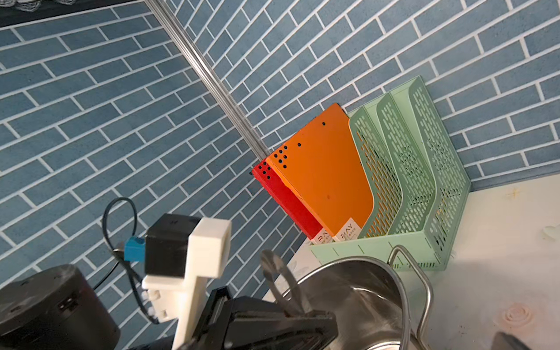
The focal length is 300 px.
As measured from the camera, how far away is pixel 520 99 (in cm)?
49.2

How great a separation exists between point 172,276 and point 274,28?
0.692 metres

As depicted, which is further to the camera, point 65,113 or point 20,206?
point 65,113

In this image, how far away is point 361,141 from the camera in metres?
0.650

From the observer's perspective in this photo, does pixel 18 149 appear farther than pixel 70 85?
No

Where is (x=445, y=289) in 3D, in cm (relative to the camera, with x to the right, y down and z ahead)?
(28.5, 18.4, 46.4)

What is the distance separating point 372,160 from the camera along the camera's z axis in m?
0.661

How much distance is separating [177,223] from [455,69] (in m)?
0.580

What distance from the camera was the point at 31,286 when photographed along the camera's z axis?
9.51 inches

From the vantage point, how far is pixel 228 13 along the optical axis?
0.848 metres

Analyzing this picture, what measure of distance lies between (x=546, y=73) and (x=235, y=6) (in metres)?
0.730

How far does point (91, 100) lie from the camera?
841 millimetres

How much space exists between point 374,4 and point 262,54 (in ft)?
1.165

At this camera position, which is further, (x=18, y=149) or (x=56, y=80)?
(x=56, y=80)

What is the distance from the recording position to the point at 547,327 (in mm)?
313

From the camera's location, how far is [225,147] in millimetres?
1004

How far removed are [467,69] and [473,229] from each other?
30.0 centimetres

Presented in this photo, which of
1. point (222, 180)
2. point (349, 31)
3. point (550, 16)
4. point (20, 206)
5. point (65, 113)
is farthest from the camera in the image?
point (222, 180)

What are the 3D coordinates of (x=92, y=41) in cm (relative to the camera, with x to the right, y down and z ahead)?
(-46.1, -31.5, 87.4)

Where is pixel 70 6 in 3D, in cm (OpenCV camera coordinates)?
(-50.1, -38.8, 86.5)

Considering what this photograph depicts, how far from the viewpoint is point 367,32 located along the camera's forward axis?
62.9cm

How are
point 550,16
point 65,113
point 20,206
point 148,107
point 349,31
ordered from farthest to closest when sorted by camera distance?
point 148,107
point 65,113
point 20,206
point 349,31
point 550,16

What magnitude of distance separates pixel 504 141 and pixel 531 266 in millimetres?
274
